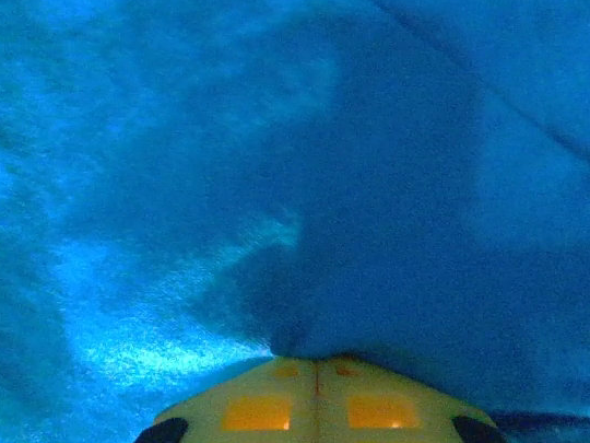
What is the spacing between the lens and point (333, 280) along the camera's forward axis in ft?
0.290

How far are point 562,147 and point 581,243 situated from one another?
18 mm

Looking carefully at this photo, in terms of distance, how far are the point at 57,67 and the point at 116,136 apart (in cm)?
1.7

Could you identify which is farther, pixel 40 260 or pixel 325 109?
pixel 40 260

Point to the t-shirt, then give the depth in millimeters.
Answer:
[420,275], 82 millimeters

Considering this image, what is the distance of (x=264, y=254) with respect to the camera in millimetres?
89

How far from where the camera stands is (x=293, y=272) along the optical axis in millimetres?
89

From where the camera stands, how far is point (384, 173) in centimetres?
7.8

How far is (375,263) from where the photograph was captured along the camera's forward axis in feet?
0.277

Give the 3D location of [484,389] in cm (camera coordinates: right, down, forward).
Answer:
(3.9, 3.4, 8.6)

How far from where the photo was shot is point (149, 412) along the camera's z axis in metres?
0.105

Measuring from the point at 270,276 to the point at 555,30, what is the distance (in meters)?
0.068

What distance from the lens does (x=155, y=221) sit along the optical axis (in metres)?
0.091

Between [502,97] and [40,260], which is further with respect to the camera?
[40,260]

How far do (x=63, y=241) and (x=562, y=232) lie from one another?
101 mm

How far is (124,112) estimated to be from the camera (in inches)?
3.36

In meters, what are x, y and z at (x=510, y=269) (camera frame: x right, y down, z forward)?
(0.040, 0.009, 0.078)
